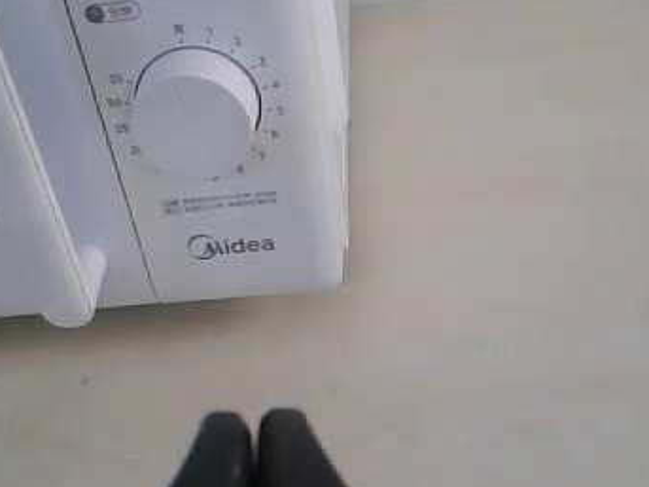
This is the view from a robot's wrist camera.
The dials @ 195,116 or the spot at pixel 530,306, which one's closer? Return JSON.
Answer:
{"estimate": "dials @ 195,116"}
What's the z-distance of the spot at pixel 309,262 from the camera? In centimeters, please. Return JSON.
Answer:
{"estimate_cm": 38.0}
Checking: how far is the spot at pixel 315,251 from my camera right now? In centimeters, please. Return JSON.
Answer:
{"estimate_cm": 37.7}
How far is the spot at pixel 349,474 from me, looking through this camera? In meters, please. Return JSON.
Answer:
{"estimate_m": 0.335}
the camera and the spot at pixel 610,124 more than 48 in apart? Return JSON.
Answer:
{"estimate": false}
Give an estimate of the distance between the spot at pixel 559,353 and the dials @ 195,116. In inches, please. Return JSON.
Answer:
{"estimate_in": 6.5}
